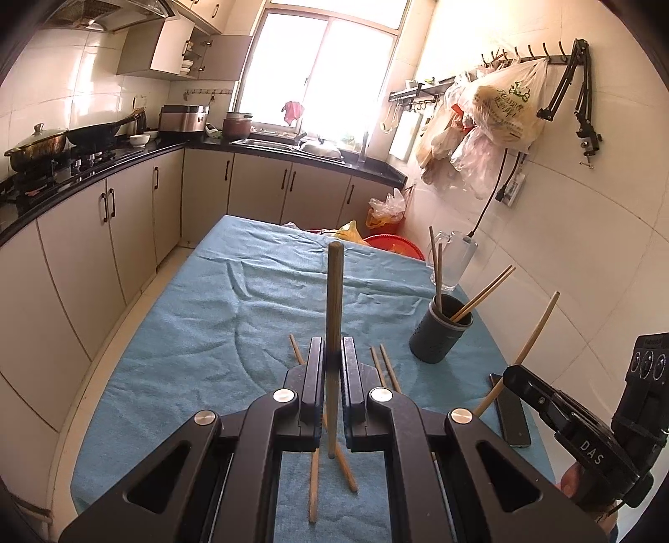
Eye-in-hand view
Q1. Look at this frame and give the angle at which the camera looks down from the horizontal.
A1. ~31°

